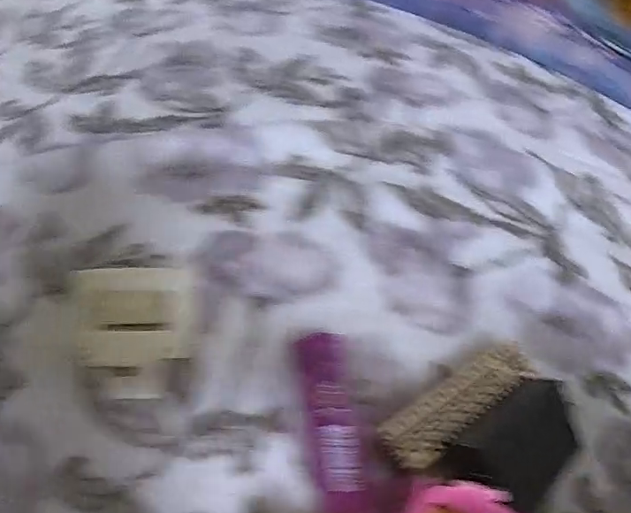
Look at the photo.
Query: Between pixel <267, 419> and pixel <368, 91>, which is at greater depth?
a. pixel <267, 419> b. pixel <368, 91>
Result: b. pixel <368, 91>
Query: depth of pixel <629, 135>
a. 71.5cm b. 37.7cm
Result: b. 37.7cm
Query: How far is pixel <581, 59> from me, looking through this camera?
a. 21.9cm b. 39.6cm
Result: b. 39.6cm
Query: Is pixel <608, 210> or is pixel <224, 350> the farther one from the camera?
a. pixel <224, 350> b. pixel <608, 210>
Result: b. pixel <608, 210>
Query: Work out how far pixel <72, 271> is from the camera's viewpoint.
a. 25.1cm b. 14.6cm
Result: a. 25.1cm
